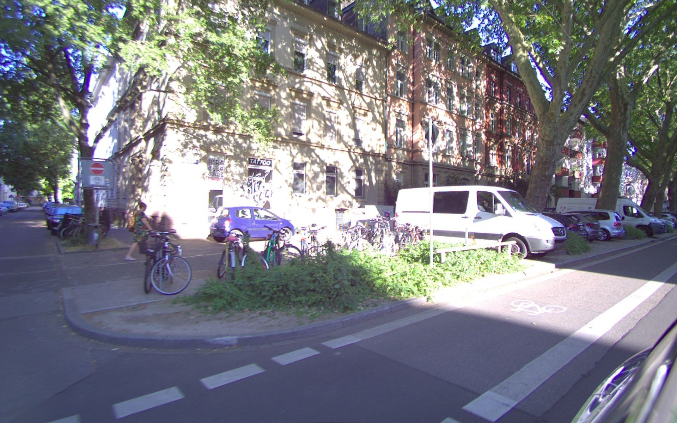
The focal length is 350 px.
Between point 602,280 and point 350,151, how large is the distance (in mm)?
16366

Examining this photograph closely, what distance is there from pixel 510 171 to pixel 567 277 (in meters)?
27.0

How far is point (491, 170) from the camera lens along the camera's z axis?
34442 mm

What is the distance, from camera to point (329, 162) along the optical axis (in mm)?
21396

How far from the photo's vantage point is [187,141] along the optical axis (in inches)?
631

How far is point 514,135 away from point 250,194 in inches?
1218

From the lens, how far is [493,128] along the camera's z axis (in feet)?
113

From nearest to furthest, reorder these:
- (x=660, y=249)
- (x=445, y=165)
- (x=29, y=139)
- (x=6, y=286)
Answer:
1. (x=6, y=286)
2. (x=660, y=249)
3. (x=445, y=165)
4. (x=29, y=139)

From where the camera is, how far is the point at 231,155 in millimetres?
17346

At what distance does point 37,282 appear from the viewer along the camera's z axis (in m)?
6.97

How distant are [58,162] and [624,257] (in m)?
44.8

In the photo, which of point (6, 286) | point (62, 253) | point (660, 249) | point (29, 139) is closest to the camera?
point (6, 286)

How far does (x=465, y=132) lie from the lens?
99.5ft

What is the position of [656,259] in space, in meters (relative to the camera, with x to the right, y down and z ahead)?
(10.25, 1.61, 11.11)

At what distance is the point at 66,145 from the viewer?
4296 cm

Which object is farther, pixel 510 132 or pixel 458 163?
pixel 510 132

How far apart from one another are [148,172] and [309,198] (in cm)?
872

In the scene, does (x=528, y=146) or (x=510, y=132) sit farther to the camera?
(x=510, y=132)

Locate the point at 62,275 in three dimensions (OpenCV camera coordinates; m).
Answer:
(-6.01, 1.44, 7.74)

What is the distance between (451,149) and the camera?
29199 mm

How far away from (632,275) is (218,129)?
16117 millimetres

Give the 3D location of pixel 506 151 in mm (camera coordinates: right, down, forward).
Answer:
(17789, -5591, 36126)

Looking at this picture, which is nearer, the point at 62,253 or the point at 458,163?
the point at 62,253
